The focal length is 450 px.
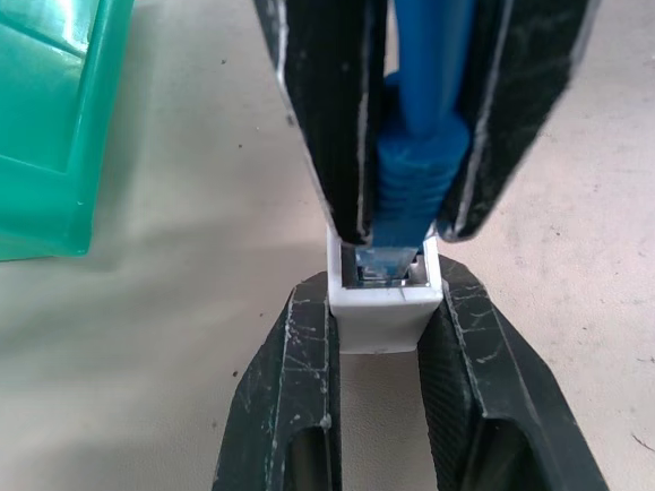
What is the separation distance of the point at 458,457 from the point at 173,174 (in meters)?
0.100

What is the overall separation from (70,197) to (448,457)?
0.325 ft

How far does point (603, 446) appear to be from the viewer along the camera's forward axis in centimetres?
8.5

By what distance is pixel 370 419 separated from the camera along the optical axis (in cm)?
8.5

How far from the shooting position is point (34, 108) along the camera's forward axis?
10.2 centimetres

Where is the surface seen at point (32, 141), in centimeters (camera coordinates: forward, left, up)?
(10.0, 6.6, 2.3)

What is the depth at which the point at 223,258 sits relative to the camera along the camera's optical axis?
0.111 metres

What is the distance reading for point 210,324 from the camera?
0.344 feet

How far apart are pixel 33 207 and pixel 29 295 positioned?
2.9 centimetres

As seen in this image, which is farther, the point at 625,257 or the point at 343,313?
the point at 625,257

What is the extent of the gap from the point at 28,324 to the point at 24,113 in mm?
52

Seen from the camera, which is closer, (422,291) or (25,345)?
(422,291)

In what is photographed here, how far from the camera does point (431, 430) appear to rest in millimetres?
76

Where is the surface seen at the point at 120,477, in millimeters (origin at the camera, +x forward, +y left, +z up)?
(95, 45, -50)

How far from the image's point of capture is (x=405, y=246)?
6.4cm

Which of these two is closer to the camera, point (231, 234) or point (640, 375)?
point (640, 375)

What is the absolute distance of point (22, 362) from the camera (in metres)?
0.109

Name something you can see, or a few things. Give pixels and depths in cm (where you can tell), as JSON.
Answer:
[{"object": "white coupler", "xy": [381, 310], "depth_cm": 7.5}, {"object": "blue cable", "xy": [420, 169]}]
